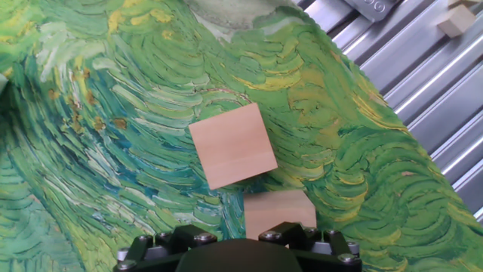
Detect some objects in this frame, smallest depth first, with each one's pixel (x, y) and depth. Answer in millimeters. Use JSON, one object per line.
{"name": "wooden cube", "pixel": [234, 146], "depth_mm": 282}
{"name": "wooden cube", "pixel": [263, 211], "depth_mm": 289}
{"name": "wooden cube", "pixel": [458, 20], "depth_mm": 329}
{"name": "green painted cloth", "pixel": [97, 153], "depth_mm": 337}
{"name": "gray metal part", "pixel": [433, 81], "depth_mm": 347}

